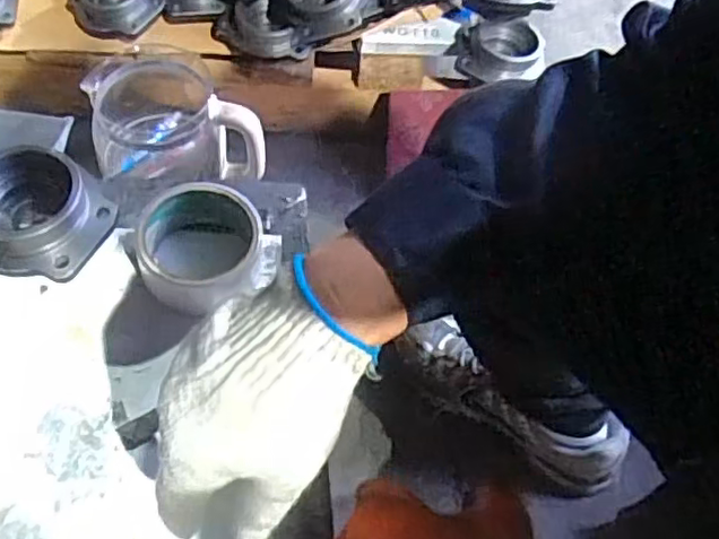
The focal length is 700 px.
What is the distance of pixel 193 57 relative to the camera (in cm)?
85.4

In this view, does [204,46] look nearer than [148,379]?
No

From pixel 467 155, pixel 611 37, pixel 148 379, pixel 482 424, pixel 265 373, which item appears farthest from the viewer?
pixel 611 37

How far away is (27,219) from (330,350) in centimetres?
33.7

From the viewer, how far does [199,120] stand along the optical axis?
76.9 centimetres

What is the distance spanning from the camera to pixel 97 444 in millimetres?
440

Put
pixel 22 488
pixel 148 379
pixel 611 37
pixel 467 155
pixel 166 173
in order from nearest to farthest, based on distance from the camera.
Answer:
pixel 467 155, pixel 22 488, pixel 148 379, pixel 166 173, pixel 611 37

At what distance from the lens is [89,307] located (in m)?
0.486

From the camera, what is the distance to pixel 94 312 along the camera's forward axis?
0.486m

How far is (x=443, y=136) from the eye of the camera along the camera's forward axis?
0.330m

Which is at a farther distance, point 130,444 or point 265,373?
point 130,444

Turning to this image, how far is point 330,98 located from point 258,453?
27.11 inches

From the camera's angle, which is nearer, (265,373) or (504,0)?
(265,373)

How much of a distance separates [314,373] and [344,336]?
19 millimetres

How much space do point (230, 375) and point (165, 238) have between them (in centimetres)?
25.4

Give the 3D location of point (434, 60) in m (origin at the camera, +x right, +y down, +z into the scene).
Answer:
(0.095, -0.270, 0.913)

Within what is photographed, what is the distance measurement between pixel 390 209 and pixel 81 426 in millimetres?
274

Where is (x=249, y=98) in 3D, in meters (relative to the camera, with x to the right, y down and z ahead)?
(-0.145, -0.225, 0.899)

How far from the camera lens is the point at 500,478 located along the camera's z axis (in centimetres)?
75.8

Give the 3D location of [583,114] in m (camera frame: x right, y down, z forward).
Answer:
(0.105, -0.074, 0.348)

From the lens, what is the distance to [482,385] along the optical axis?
0.734m

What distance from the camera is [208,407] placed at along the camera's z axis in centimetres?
28.4

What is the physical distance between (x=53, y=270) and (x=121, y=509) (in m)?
0.169
